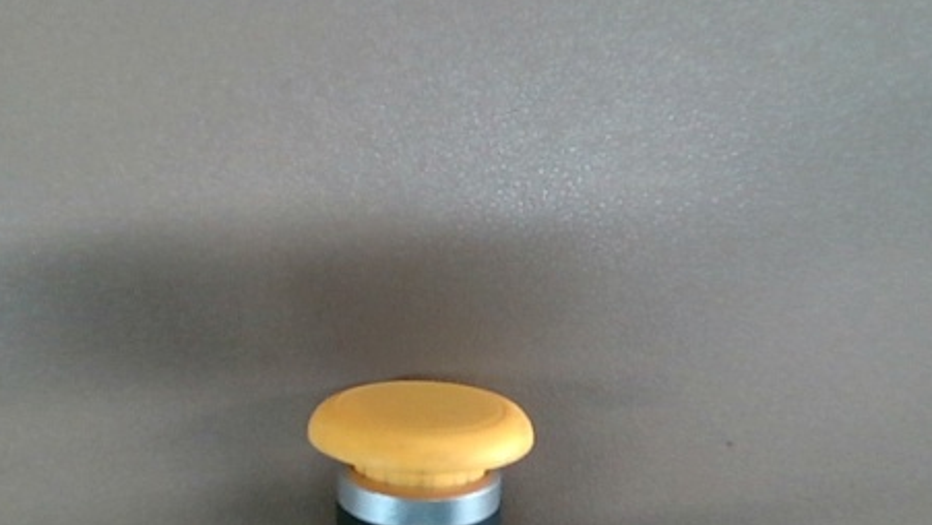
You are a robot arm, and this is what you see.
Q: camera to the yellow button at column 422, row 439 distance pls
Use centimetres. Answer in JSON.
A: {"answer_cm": 13.8}
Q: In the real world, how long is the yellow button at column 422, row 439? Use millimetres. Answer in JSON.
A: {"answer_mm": 40}
